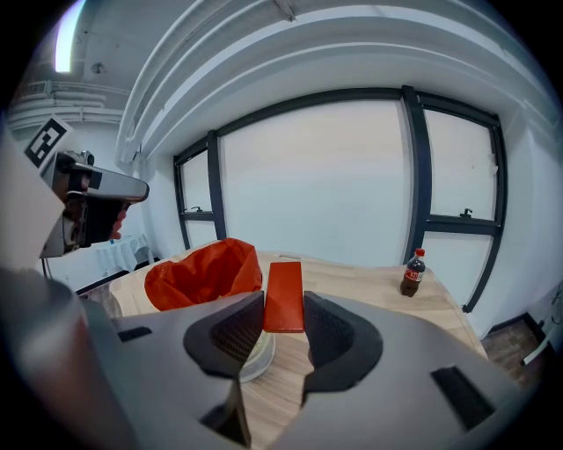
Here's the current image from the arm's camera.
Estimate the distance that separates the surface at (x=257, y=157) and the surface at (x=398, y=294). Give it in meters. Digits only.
1.232
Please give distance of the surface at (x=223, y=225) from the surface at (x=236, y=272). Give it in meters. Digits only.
1.227
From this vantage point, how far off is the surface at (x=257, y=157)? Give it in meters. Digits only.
1.039
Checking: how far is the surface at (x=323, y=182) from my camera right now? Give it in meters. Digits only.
0.868
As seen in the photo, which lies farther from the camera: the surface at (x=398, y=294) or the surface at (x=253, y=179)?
surface at (x=253, y=179)
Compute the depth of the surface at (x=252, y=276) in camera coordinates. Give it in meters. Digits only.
0.160
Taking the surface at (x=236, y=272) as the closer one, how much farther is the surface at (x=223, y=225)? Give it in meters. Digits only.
1.098
